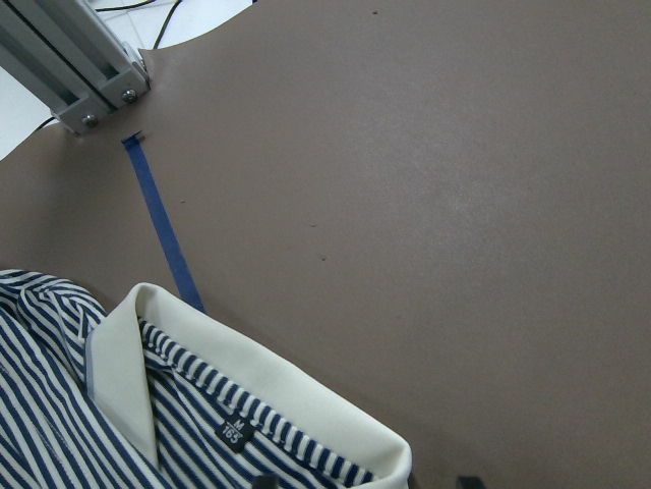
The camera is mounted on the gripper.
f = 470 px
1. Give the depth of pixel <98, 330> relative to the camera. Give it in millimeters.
249 mm
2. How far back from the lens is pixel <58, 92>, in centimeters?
30.6 cm
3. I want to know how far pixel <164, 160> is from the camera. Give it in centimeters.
31.0 cm
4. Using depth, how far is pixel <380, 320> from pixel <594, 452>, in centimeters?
10.0 cm
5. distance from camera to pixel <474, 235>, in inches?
9.1 in
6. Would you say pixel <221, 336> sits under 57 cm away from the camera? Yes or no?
yes
